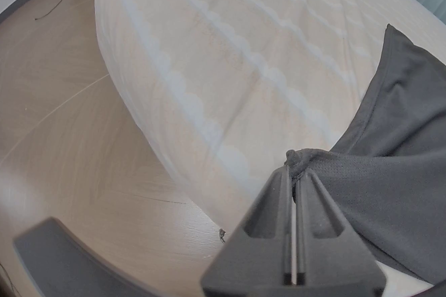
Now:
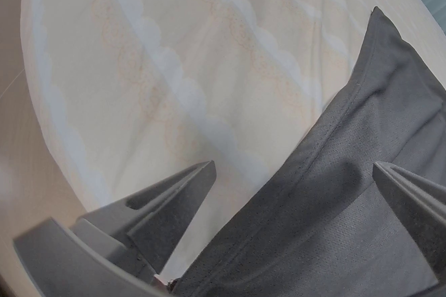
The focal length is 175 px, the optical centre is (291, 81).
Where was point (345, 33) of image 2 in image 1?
[367, 44]
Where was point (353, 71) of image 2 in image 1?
[377, 68]
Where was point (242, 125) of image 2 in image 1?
[309, 94]
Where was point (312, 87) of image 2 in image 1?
[350, 76]
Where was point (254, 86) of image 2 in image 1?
[312, 74]
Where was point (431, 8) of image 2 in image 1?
out of view
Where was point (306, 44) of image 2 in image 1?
[340, 51]
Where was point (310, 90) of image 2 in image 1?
[348, 78]
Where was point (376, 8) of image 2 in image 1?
[389, 25]
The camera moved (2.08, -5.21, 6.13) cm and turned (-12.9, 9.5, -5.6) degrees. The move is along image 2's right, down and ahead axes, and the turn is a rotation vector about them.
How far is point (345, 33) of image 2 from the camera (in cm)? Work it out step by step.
Match in image 1: (367, 44)
Lens distortion: small
Corrected for the turn = (367, 44) rotated by (12.9, -9.5, 5.6) degrees = (344, 10)
Parallax in y = 10 − 33 = -23 px
Pixels from centre = 10 − 81 = -71 px
Depth = (focal length × move down − pixels from centre × move ahead) ÷ parallax = (175 × (-5.21) − (-71) × 6.13) ÷ (-23) = (-911.75 − (-435.23)) ÷ (-23) = -476.52 ÷ (-23) = 20.7 cm
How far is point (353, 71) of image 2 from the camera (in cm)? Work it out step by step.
Match in image 1: (377, 68)
Lens distortion: too large to triangulate
Depth by eye ≈ 17.9 cm
